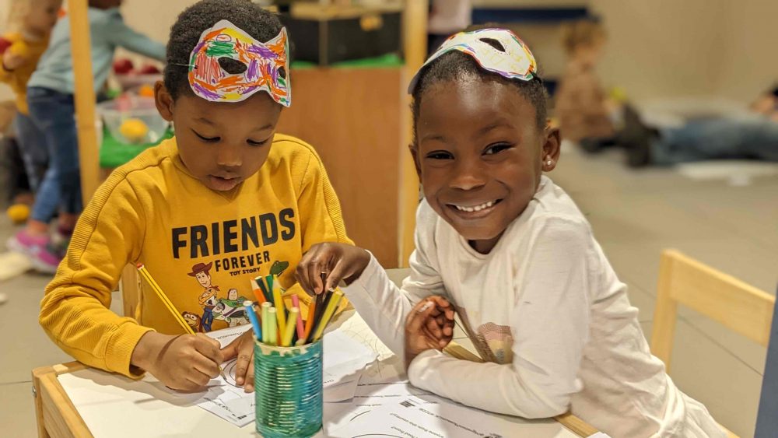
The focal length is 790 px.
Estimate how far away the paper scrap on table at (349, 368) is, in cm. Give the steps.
Opposite edges: (339, 329), (339, 402)
True span across the line of sight ≈ 9.0 cm
Span in the image = 402 - 329 = 73 px
Distance = focal length × true span / span in the image = 790 × 9.0 / 73 = 97.4 cm
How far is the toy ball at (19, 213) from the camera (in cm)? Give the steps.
Opposite edges: (6, 213), (30, 213)
True span across the line of sight ≈ 8.5 cm
Span in the image = 30 - 6 = 24 px
Distance = focal length × true span / span in the image = 790 × 8.5 / 24 = 279.8 cm
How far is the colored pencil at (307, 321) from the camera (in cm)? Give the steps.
Opposite edges: (313, 298), (300, 345)
True span across the line of sight ≈ 4.6 cm
Span in the image = √((313 - 300)² + (345 - 298)²) = 49 px
Distance = focal length × true span / span in the image = 790 × 4.6 / 49 = 74.2 cm
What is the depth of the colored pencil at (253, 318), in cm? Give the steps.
Opposite edges: (246, 300), (261, 340)
True span across the line of sight ≈ 4.1 cm
Span in the image = √((261 - 246)² + (340 - 300)²) = 43 px
Distance = focal length × true span / span in the image = 790 × 4.1 / 43 = 75.3 cm
